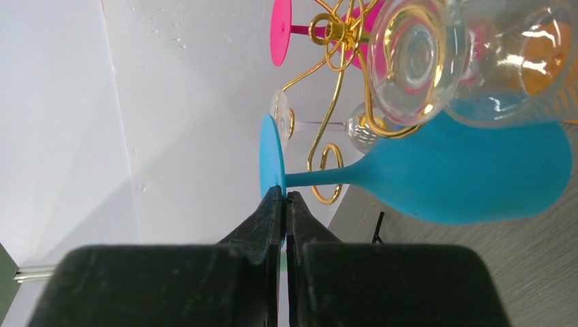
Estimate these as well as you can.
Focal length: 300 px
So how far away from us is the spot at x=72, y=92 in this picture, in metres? Close to 0.550 metres.
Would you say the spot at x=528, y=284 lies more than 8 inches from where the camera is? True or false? true
